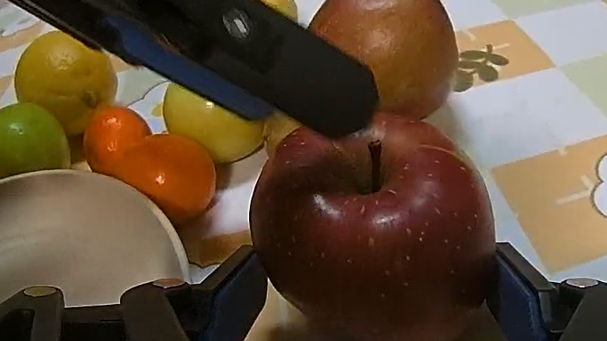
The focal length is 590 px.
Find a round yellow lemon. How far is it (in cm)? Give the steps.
Position in the image: (224, 133)
Edge pixels: (162, 110), (256, 148)
Apparent span = sqrt((256 - 162)^2 + (148 - 110)^2) = 101 px
True span ≈ 4.3 cm
Depth = focal length * true span / apparent span = 590 * 4.3 / 101 = 25.1 cm
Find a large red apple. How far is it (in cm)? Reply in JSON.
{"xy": [372, 229], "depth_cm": 11.2}
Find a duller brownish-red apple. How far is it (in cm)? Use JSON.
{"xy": [385, 20], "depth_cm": 21.0}
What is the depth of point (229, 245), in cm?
21.0
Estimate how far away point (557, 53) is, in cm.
27.4
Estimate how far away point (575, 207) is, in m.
0.192
